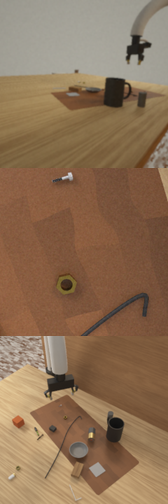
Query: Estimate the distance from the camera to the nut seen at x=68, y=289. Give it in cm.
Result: 23.9 cm
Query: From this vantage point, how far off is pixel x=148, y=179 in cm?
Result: 24.0 cm
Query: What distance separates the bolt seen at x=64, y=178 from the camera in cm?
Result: 22.7 cm
